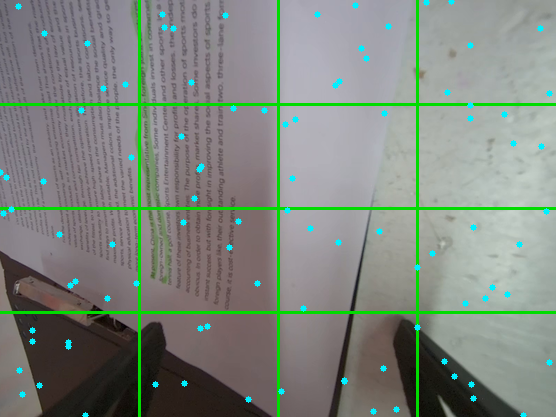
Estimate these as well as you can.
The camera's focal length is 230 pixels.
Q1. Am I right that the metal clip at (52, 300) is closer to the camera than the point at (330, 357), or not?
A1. Nope

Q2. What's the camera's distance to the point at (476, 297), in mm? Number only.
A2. 85

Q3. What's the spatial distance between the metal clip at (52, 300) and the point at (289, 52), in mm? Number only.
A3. 237

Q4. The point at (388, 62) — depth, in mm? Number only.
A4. 76

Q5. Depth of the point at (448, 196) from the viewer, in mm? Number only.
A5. 81

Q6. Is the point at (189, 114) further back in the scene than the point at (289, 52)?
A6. Yep

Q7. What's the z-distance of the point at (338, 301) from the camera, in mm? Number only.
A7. 103

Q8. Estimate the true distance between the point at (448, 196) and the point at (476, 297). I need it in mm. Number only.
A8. 37

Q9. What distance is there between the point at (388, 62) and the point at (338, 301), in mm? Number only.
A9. 87

